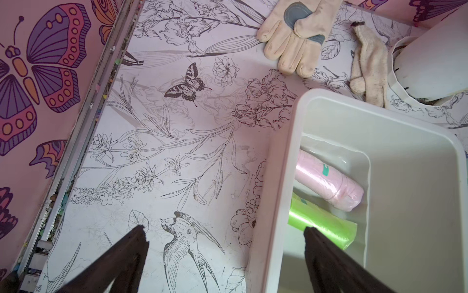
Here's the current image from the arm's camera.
Q: Identify whether the pink roll near <338, 189> is left or right of the gripper in the image.
A. right
B. left
A: A
Q: my fingertips and the green roll near <307, 215>, less than 10 cm apart?
A. No
B. Yes
A: A
Q: Robot, how far forward along the approach axis is the pink roll near <338, 189> from your fingertips?
A. 10 cm
B. 15 cm
A: B
